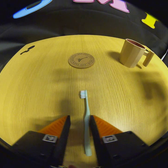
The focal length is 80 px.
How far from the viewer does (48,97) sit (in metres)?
0.17

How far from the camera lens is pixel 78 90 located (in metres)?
0.18

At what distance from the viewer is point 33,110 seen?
0.14 meters

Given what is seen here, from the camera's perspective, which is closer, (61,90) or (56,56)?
(61,90)

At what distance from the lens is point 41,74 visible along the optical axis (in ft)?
0.68

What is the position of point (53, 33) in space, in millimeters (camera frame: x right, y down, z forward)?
(-210, -417, 383)

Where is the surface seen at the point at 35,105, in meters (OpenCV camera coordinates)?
(-0.118, 0.059, 0.150)

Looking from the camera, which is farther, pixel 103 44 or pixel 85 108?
pixel 103 44

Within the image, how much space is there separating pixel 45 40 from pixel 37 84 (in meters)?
0.42

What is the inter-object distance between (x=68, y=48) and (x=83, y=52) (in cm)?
8.2

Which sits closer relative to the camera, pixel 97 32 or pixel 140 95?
pixel 140 95

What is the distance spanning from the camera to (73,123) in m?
0.14

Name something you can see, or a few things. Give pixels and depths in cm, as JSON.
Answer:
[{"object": "pale blue toothbrush", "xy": [86, 112], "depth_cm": 15.0}, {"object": "wooden table", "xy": [25, 93], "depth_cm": 16.5}, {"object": "round cork coaster", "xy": [81, 60], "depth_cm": 24.8}, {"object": "beige cup", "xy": [132, 53], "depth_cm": 19.4}]

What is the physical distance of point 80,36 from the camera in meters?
0.41

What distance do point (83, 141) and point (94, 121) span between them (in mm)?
63

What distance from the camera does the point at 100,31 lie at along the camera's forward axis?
1.320 ft

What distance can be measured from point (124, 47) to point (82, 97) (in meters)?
0.24

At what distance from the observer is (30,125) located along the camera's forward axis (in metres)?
0.12
